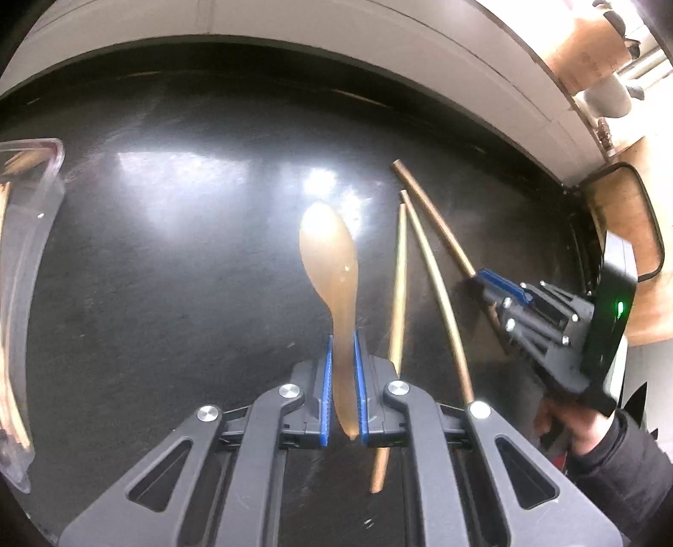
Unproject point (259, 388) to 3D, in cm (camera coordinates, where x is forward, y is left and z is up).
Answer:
(14.1, 4.6, -6.8)

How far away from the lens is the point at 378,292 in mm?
186

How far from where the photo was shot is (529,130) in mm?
261

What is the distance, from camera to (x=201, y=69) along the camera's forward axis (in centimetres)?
17.6

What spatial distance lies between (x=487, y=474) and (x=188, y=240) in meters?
0.181

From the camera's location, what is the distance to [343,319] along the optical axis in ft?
0.416

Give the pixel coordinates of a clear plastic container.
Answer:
(35,236)

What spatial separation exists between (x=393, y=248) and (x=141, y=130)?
0.767 ft

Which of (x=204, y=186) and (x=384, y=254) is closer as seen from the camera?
(x=204, y=186)

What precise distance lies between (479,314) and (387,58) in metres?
0.273

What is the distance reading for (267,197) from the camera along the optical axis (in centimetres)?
17.3

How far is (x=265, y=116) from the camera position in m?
0.191

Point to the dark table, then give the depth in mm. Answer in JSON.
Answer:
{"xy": [167, 295], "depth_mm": 134}

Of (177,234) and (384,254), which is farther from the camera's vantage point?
(384,254)

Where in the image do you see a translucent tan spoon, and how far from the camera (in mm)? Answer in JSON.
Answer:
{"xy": [330, 253], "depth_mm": 134}

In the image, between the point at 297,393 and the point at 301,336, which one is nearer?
the point at 297,393

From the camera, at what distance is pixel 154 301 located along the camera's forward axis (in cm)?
13.0

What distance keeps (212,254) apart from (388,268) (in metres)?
0.125

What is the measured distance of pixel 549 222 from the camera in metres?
0.359

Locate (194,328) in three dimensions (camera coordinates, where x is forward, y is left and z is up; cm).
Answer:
(13.6, 8.4, -3.2)
